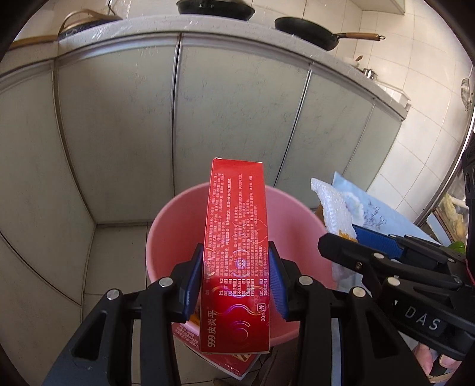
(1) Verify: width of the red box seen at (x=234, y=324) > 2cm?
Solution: Yes
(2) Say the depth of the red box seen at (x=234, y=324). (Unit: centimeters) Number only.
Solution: 8.5
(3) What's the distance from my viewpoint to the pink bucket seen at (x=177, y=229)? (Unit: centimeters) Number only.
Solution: 22.7
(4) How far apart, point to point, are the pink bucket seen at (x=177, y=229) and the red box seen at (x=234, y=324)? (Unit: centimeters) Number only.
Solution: 16.4
